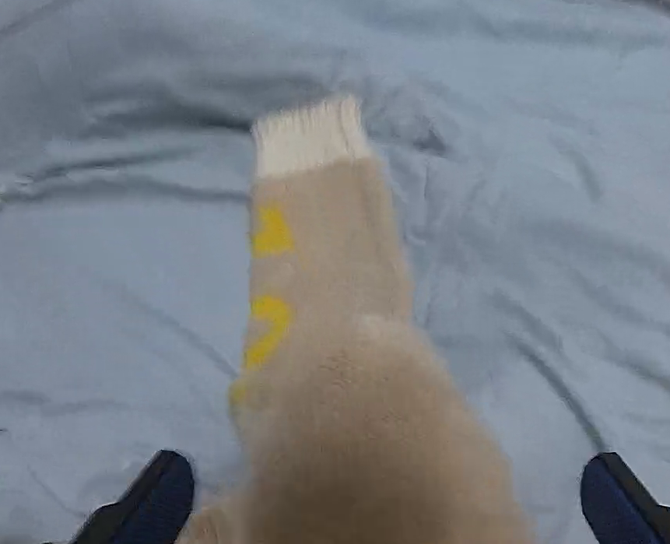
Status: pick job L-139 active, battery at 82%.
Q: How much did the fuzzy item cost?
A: Can't tell from the photo.
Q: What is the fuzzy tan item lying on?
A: A wrinkled blue-grey cloth.
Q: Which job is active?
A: L-139
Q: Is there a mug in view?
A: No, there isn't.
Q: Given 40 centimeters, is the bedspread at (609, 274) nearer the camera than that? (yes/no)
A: Yes
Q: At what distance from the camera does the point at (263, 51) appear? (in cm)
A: 32.2 centimeters
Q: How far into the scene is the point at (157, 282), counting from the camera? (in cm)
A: 32.1 centimeters
